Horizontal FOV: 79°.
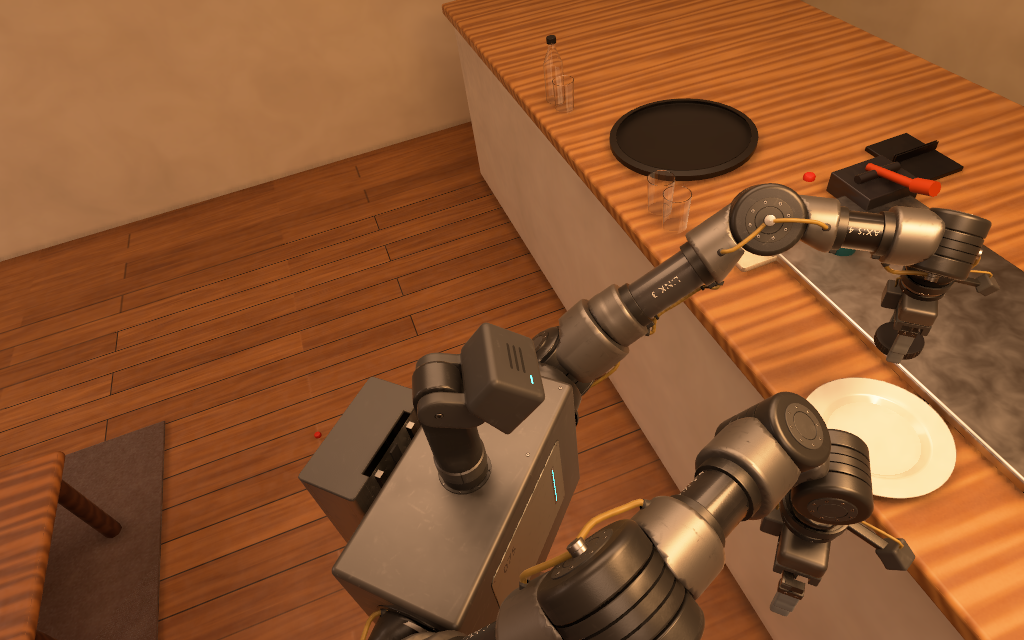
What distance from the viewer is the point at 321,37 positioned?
336.5 cm

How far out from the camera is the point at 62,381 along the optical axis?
9.318ft

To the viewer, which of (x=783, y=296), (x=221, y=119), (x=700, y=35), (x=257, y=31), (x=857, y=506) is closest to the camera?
(x=857, y=506)

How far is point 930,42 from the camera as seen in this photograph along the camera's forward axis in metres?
2.92

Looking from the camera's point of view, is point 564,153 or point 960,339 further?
point 564,153

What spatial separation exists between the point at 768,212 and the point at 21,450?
3.04m

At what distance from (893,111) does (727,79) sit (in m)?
0.52

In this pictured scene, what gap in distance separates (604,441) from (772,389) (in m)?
1.09

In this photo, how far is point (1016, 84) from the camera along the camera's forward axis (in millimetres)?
2622

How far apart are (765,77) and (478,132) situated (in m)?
1.54

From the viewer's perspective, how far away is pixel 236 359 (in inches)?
110.37

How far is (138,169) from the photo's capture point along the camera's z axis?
3.49m

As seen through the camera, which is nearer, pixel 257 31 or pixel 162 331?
pixel 162 331

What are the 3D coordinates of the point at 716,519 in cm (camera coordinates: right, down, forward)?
(17.1, 16.6, 51.9)

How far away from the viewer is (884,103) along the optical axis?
1.92 m

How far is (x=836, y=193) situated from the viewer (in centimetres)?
163.4

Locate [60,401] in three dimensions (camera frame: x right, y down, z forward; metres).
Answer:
(-2.002, 0.361, 2.756)

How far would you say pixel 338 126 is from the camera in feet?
12.22

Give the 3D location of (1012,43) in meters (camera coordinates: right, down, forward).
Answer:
(2.080, -1.149, 2.583)

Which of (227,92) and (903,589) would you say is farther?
(227,92)

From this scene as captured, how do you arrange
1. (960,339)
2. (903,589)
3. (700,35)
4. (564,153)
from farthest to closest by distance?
(700,35) > (564,153) > (960,339) > (903,589)

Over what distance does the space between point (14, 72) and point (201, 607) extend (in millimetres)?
2710

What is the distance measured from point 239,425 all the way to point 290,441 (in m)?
0.26
